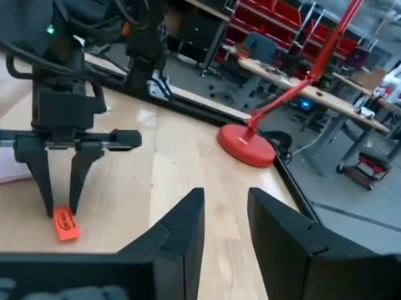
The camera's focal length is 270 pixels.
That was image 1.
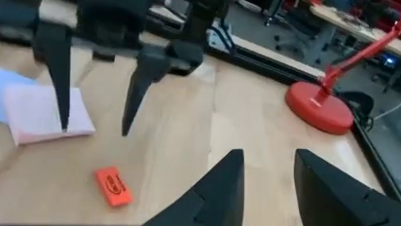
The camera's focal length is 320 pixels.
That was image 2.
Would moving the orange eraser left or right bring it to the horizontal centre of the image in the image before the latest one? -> right
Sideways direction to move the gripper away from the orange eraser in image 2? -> right
